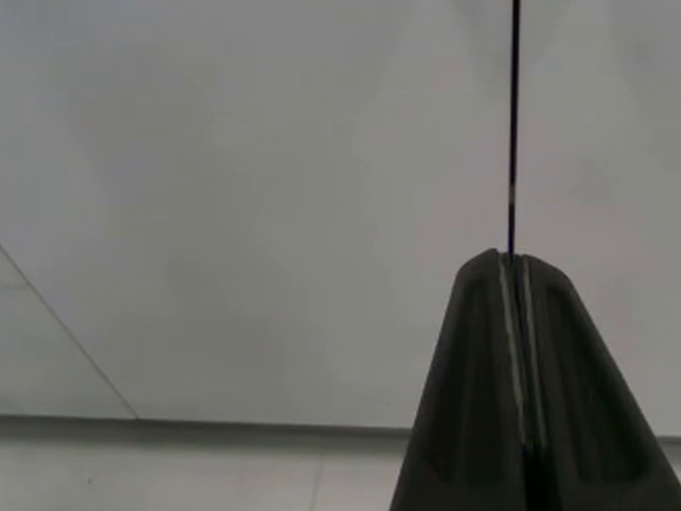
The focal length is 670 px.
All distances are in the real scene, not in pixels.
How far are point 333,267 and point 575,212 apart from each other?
18.1 centimetres

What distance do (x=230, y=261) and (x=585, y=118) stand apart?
27.5 centimetres

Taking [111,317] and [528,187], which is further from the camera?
[111,317]

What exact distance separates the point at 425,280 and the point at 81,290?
0.909 ft

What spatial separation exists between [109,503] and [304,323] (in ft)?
1.256

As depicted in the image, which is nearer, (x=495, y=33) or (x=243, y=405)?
(x=495, y=33)

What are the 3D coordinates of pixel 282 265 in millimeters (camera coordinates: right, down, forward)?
(-41, 8, 505)

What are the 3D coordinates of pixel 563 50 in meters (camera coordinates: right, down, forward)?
(0.114, -0.106, 0.331)

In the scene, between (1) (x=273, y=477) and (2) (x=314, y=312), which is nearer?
(2) (x=314, y=312)

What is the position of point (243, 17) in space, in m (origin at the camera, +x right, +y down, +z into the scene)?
(-0.046, -0.119, 0.352)

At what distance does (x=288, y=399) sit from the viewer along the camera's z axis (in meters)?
0.672

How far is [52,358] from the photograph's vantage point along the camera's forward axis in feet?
2.192

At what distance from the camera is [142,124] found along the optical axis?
1.371 ft

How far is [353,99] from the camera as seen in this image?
380 mm

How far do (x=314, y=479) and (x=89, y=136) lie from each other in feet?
1.525

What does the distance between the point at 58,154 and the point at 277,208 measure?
0.443 feet

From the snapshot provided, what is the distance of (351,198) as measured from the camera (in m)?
0.439

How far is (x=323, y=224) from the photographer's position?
1.524 feet

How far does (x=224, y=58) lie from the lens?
0.373 metres

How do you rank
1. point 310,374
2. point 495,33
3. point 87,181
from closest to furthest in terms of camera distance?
point 495,33
point 87,181
point 310,374

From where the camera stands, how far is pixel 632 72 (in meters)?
0.334

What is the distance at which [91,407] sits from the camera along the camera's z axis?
2.437 ft

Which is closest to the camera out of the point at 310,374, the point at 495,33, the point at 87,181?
the point at 495,33
